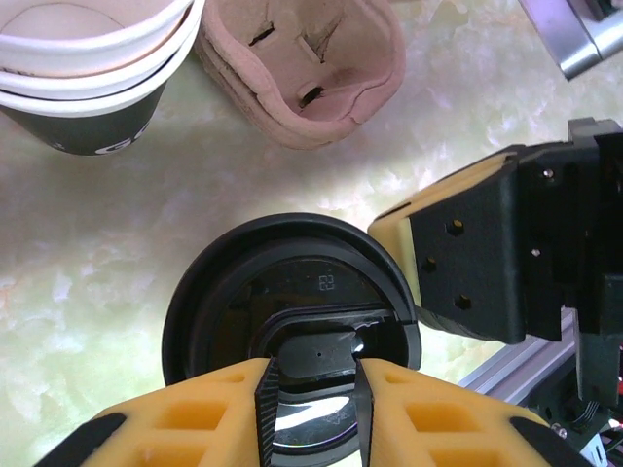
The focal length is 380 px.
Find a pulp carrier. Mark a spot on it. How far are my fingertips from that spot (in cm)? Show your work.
Where the fingertips would meet: at (315, 352), depth ≈ 9.5 cm
Pulp carrier: at (311, 68), depth ≈ 24.3 cm
Forward = object depth - fingertip depth = 24.3 - 9.5 = 14.8 cm
Right of the fingertips ≈ -0.1 cm
Down from the fingertips ≈ -13.5 cm
Straight-line distance = √(forward² + right² + down²) = √(14.8² + (-0.1)² + (-13.5)²) = 20.0 cm
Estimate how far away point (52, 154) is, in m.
0.201
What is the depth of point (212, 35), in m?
0.174
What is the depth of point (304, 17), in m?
0.235
